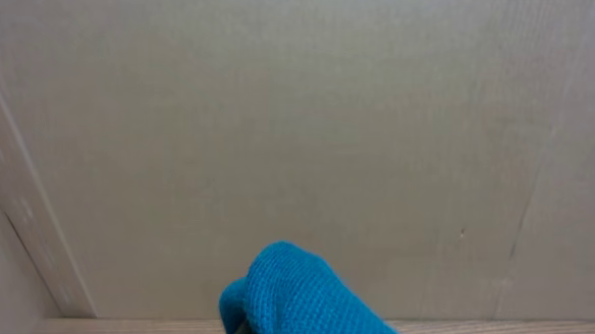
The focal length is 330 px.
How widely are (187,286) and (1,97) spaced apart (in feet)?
1.41

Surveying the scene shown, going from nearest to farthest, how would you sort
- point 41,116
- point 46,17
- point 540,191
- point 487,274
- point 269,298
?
point 269,298 → point 46,17 → point 41,116 → point 540,191 → point 487,274

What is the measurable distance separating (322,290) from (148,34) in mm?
451

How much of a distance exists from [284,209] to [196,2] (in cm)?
32.7

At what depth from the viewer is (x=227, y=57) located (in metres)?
0.44

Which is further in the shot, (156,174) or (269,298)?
(156,174)

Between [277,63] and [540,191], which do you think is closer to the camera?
[277,63]

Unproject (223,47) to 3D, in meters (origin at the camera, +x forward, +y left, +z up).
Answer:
(0.435, 0.098, 0.158)

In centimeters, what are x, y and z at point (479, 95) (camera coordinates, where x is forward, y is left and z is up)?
(47.2, -26.0, 10.3)

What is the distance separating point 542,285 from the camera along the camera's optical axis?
626 mm

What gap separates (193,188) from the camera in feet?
1.75

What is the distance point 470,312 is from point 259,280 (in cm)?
72.8

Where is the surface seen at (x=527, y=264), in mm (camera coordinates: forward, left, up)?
(605, -422, -179)

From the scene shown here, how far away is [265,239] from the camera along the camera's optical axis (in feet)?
1.90

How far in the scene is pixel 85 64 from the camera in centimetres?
44.2

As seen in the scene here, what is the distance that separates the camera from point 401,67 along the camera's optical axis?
0.45 m

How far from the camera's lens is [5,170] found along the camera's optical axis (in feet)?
1.73

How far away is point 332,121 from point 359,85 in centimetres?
6.3

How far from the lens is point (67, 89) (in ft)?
1.50

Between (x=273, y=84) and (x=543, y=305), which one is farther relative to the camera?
(x=543, y=305)

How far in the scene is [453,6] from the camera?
1.384 feet

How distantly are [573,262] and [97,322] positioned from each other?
0.94 metres

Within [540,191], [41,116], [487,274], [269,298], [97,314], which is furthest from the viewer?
[97,314]
